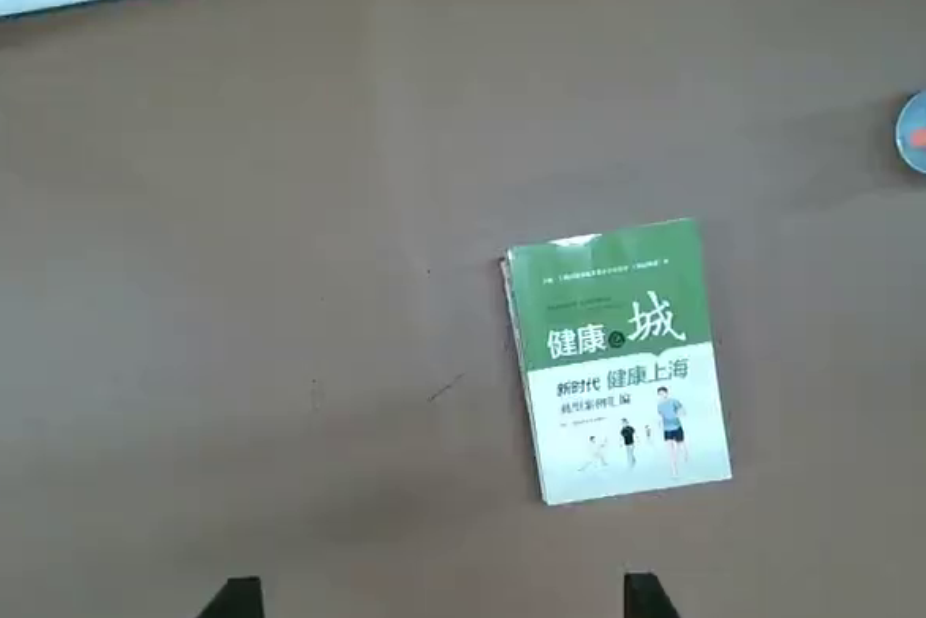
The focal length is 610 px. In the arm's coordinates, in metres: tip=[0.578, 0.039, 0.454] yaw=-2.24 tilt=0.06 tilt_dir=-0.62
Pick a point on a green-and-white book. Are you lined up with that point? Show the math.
Green-and-white book: pixel (615, 357)
Spot straight below the gripper: (476, 394)
Offset right in the image ≈ 0.127 m
Offset up in the image ≈ 0.036 m
Image right, in the arm's axes = (cos(yaw), sin(yaw)) = (cos(-2.24), sin(-2.24)) = (-0.620, -0.784)
Image up, in the arm's axes = (-sin(yaw), cos(yaw)) = (0.784, -0.620)
Move = offset right × image right + offset up × image up = 0.127 × (-0.620, -0.784) + 0.036 × (0.784, -0.620) = (-0.051, -0.122) m
Target = tip + move = (0.578, 0.039) + (-0.051, -0.122) = (0.527, -0.083) m
Length of the move = √((-0.051)² + (-0.122)²) = 0.132 m
Lined up (within 0.02 m)? 0.132 ≥ 0.02, so no
